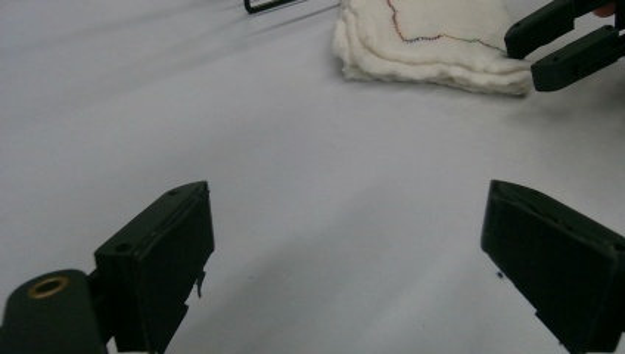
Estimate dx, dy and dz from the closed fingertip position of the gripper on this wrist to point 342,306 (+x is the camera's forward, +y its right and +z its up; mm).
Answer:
(17, 3, -45)

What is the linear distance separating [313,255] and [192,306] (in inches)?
2.06

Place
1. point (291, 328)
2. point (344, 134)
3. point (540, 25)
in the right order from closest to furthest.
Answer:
1. point (291, 328)
2. point (344, 134)
3. point (540, 25)

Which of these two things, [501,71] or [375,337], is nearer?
[375,337]

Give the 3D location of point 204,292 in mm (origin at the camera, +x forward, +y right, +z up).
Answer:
(128, -44, -46)

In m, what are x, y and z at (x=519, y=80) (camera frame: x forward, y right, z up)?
(0.208, 0.135, 0.063)

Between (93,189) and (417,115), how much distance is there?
0.181m

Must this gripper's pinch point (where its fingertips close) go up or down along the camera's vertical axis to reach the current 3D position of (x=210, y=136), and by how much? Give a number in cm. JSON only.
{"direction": "up", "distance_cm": 3.0}

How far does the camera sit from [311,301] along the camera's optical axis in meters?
0.130

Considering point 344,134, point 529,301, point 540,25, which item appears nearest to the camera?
point 529,301

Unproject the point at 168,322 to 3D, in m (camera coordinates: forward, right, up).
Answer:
(0.070, -0.032, -0.032)

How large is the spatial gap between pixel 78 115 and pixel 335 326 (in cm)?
17.1

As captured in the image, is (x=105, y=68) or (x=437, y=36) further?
(x=437, y=36)

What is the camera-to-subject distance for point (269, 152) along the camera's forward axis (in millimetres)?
171

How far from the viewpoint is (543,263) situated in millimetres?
71

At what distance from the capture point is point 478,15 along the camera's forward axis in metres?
0.246

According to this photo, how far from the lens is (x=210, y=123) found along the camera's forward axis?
0.179 m

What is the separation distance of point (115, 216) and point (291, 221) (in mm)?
78

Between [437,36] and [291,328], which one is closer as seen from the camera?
[291,328]

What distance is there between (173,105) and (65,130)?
55 mm

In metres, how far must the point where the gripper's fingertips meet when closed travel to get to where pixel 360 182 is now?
0.055

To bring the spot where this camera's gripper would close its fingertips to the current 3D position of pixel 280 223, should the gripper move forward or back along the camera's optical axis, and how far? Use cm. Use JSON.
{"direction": "forward", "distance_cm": 3.5}

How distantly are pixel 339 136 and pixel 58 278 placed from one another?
14.4 cm

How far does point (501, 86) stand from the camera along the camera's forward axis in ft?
0.684

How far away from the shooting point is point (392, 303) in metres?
0.133

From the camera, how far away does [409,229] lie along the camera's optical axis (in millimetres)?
153

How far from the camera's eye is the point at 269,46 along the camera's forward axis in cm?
22.4
